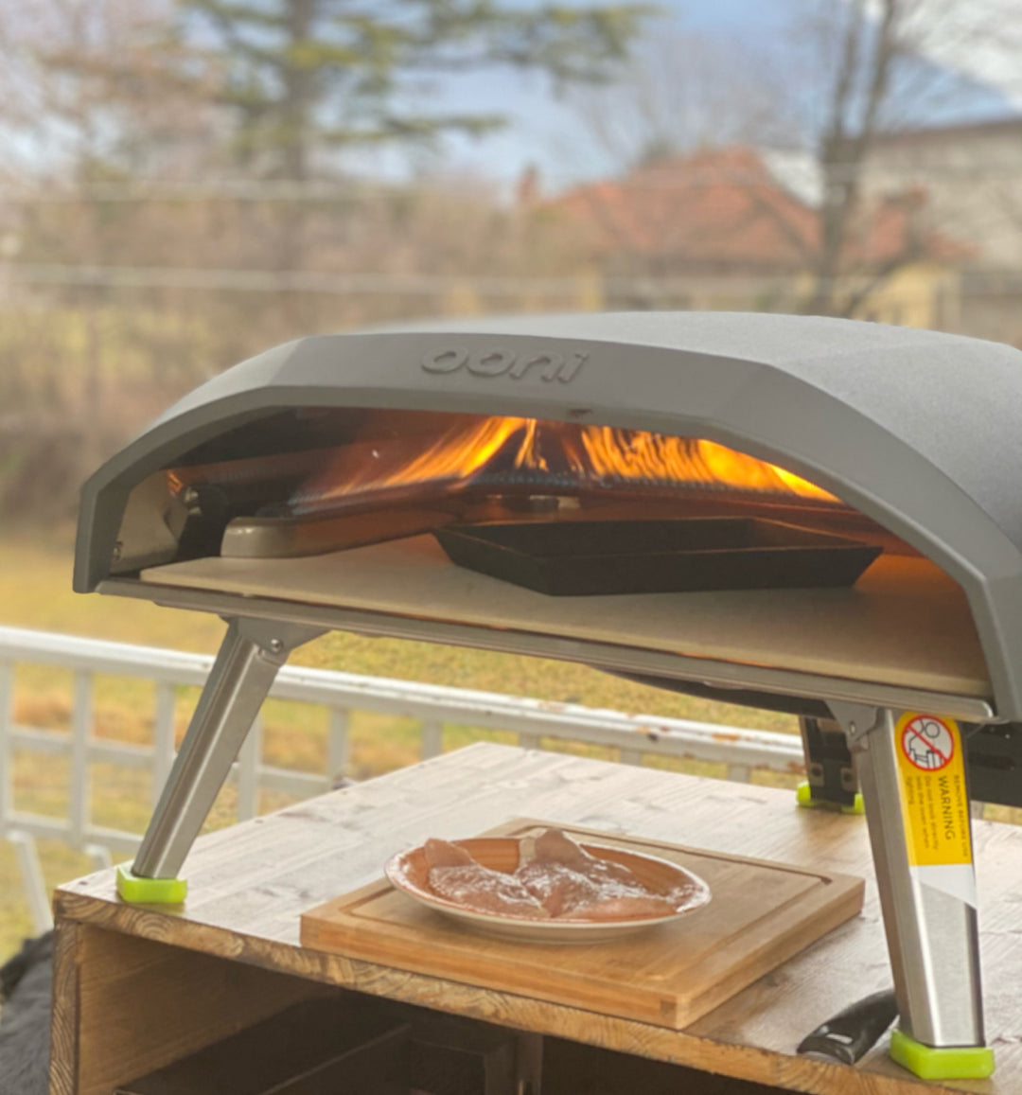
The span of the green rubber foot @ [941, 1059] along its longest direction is 0.07 m.
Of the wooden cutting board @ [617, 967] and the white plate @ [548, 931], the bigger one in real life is the wooden cutting board.
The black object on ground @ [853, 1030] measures 0.03 m across.
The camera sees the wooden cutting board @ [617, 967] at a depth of 1.62 m.
